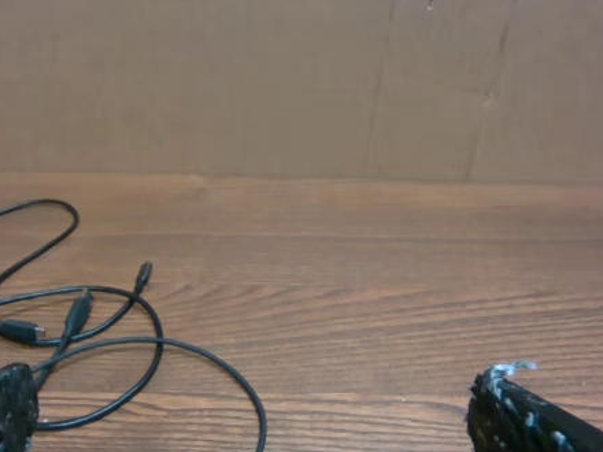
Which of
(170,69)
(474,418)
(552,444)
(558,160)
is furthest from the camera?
(558,160)

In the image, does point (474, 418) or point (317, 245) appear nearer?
point (474, 418)

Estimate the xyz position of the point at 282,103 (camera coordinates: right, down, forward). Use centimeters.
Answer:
(-2.5, -15.9, 58.2)

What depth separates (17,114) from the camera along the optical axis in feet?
1.822

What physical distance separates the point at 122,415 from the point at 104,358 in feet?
0.178

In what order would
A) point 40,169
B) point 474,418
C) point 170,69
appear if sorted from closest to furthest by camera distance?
point 474,418 → point 170,69 → point 40,169

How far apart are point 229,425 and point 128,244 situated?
0.242m

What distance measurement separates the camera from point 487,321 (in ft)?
1.265

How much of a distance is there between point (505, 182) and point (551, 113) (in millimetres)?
105

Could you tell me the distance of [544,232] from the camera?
53.4 cm

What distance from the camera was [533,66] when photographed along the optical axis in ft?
1.941

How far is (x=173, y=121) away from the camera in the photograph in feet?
1.899

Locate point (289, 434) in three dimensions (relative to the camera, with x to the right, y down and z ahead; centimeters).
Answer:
(-0.8, 12.9, 27.1)

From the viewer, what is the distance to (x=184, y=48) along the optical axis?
1.772 ft

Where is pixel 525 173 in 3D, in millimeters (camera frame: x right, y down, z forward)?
(313, -74, 657)

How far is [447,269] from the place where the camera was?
45.2 cm

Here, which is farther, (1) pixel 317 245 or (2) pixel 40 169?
(2) pixel 40 169

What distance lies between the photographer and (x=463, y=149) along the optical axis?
2.077 ft

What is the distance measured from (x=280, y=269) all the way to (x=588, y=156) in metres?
0.493

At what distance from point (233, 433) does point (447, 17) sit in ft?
1.713

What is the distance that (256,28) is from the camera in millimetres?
538

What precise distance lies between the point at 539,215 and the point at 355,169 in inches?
9.17

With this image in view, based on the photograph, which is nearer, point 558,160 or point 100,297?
point 100,297
